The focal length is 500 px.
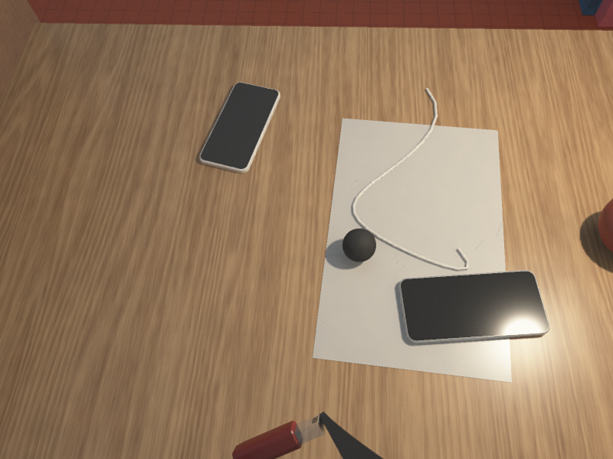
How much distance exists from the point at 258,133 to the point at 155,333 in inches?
11.65

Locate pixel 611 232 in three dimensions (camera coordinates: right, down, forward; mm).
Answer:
(340, 4, 557)

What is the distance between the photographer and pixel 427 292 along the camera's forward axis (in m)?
0.570

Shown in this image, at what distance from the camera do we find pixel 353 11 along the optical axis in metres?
1.719

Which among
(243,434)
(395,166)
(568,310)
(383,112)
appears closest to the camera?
(243,434)

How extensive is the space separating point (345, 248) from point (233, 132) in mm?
239

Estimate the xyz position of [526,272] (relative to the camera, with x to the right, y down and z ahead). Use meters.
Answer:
(0.254, 0.050, 0.577)

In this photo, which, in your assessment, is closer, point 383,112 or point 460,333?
point 460,333

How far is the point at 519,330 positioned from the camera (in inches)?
21.49

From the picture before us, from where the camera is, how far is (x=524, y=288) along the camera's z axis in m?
0.568

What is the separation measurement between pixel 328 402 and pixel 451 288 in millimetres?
189

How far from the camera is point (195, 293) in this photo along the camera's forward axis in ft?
1.933

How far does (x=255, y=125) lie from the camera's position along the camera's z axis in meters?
0.692

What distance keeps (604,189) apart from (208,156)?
51.3 cm

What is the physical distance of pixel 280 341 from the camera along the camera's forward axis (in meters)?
0.559

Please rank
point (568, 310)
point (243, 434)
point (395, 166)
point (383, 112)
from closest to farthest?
1. point (243, 434)
2. point (568, 310)
3. point (395, 166)
4. point (383, 112)

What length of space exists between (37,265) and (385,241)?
0.426 m

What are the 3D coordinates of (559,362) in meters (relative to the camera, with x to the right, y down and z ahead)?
(0.272, 0.143, 0.537)

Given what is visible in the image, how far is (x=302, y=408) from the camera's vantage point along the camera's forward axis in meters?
0.525

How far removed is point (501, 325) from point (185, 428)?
356mm

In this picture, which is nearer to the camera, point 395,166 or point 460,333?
point 460,333

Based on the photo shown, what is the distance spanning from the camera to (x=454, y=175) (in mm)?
651
